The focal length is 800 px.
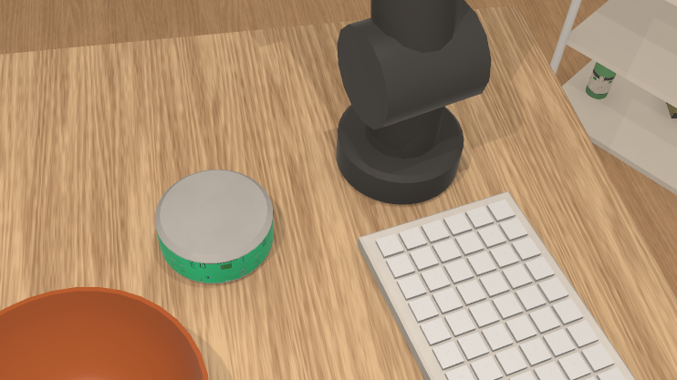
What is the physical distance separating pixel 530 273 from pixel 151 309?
26.9cm

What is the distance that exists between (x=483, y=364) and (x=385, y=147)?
0.592ft

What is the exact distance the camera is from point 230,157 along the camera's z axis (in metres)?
0.66

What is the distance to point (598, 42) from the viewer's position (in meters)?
1.55

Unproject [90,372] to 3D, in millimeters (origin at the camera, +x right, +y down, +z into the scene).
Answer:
(-161, 119, 524)

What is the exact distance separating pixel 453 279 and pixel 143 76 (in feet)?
1.10

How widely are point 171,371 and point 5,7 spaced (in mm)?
1580

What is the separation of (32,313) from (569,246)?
389 mm

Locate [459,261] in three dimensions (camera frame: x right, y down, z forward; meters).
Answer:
(0.088, 0.053, 0.582)

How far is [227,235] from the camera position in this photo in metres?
0.56

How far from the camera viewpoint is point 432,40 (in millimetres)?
536

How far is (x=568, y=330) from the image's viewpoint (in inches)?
21.69

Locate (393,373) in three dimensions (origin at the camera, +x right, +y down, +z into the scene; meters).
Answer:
(0.038, 0.125, 0.543)

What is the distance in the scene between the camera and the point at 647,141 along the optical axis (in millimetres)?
1654

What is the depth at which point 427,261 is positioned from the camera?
581mm

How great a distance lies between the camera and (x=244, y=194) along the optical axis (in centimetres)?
58.9

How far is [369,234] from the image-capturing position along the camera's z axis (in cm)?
59.8
